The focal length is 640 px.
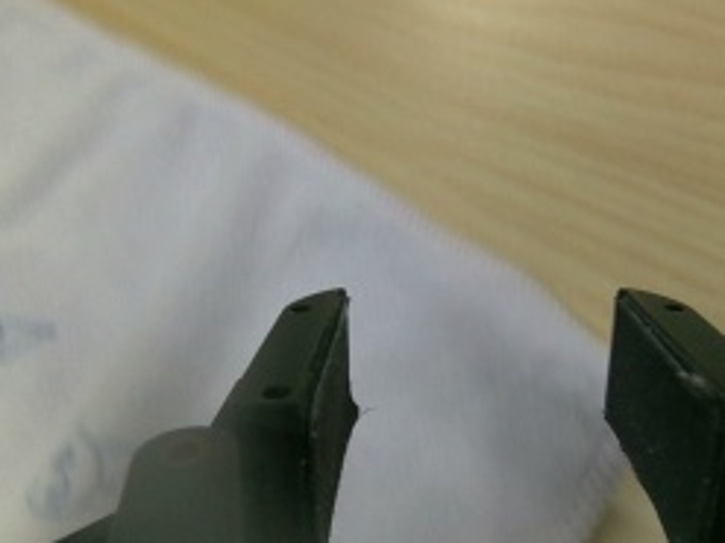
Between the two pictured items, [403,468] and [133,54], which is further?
[133,54]

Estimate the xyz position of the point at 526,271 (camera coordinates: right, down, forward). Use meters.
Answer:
(0.041, 0.000, 0.153)

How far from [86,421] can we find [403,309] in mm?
79

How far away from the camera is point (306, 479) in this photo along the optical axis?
7.3cm

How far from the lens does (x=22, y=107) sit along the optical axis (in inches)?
8.86

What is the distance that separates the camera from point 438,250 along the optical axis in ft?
0.530

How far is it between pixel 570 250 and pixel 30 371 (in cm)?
13.8

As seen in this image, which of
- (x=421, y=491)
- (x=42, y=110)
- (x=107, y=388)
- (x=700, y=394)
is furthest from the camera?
(x=42, y=110)

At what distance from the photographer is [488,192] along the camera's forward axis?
168 millimetres

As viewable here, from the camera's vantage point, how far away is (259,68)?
0.700 feet

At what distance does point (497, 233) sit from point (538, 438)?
5.4cm

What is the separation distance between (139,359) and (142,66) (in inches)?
4.42

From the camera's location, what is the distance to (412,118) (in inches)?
7.41

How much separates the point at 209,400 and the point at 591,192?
10.8 centimetres

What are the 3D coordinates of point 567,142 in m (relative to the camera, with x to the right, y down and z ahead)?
(0.057, -0.035, 0.173)

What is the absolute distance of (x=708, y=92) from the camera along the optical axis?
0.566 feet

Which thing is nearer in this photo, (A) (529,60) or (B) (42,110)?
(A) (529,60)

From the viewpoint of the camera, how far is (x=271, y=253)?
0.172 metres

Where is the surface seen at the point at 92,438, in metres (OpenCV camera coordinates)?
(-0.062, 0.039, 0.153)

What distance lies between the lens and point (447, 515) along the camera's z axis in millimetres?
127

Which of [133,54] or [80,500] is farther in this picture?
[133,54]

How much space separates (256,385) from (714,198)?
132 mm

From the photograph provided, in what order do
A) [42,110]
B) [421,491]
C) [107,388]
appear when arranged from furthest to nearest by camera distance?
[42,110]
[107,388]
[421,491]
